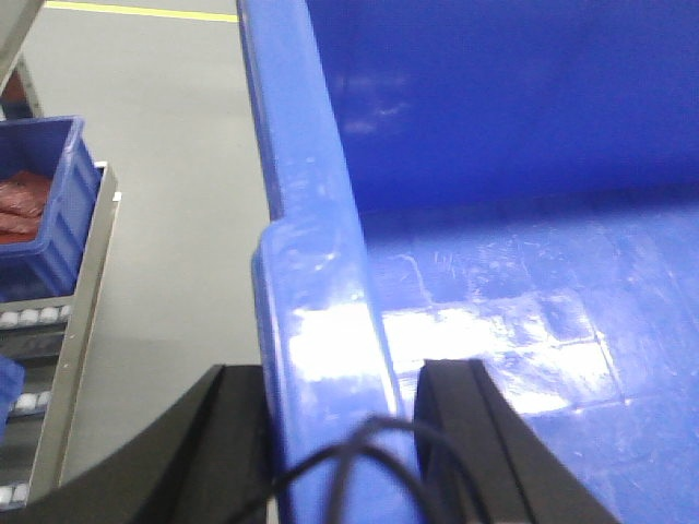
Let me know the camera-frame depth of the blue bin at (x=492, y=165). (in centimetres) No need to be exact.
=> 32
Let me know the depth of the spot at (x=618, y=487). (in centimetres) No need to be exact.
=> 26
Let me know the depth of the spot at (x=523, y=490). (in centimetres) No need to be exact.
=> 7
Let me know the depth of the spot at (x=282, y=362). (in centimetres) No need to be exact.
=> 11
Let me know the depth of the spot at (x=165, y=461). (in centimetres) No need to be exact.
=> 8
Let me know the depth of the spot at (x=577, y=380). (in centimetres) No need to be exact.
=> 29
